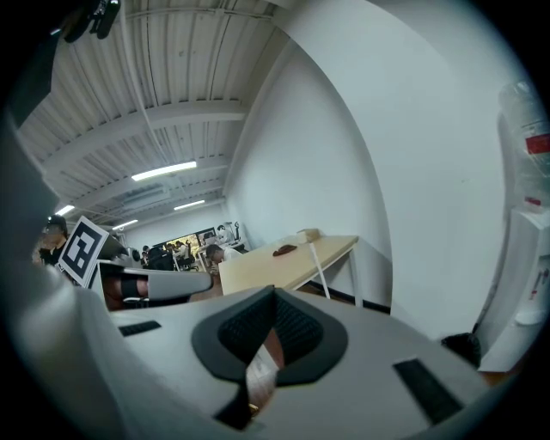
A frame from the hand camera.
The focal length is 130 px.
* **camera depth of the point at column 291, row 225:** 170 cm.
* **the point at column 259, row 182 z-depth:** 218 cm.
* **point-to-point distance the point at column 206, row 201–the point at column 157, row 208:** 199 cm.
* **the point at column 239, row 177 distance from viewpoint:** 300 cm.
